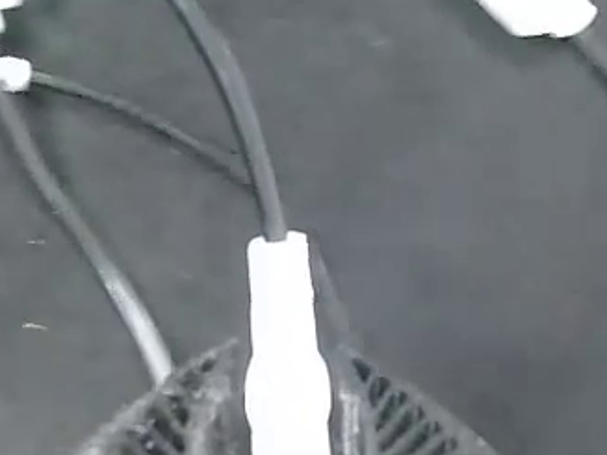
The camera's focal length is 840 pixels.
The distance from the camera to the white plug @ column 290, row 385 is 5 inches.
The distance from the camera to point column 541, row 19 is 10 inches.
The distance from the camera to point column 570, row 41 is 11 inches.
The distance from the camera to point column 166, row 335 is 10 inches.
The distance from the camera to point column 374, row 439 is 4 inches.
